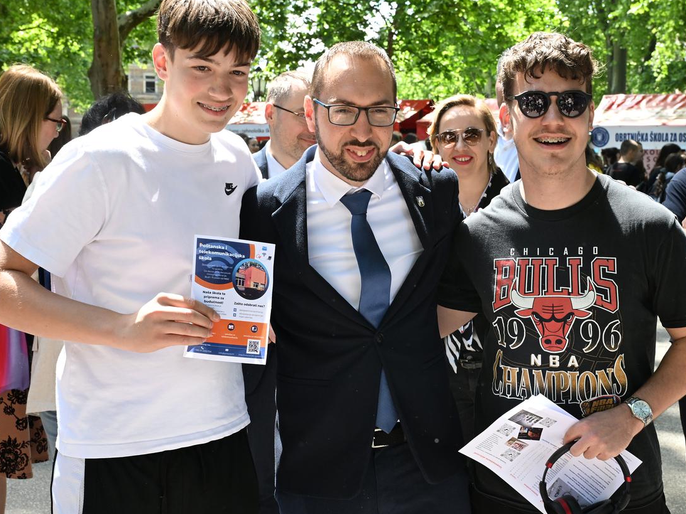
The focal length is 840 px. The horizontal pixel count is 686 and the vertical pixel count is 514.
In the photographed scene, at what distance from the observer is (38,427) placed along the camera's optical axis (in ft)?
12.2

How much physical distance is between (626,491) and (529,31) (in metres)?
26.4

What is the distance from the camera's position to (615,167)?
47.2 feet

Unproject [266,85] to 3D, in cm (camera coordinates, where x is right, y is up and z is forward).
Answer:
(-220, 498, 2457)

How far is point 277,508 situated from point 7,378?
4.15 ft

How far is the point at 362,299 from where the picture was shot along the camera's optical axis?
2.51 m

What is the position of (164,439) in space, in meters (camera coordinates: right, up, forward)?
(-0.48, -0.49, 2.29)

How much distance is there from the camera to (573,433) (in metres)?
2.20

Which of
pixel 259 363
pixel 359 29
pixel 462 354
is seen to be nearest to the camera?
pixel 259 363

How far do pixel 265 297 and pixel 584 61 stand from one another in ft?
3.77

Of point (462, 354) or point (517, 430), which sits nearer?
point (517, 430)

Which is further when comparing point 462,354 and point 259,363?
point 462,354

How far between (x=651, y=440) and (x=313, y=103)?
144 cm

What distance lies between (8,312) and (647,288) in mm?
1699

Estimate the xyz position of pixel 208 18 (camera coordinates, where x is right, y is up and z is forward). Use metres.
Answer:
(-0.36, 0.64, 2.29)

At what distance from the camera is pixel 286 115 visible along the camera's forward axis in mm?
4592

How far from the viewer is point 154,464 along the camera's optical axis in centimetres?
232

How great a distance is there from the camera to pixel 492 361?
2508mm

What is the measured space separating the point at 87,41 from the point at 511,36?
14771 mm

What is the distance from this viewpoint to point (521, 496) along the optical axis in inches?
93.4

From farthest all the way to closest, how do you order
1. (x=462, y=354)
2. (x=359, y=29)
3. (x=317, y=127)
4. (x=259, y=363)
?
(x=359, y=29)
(x=462, y=354)
(x=317, y=127)
(x=259, y=363)

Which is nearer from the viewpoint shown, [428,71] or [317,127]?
[317,127]

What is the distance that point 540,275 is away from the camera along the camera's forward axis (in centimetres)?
239
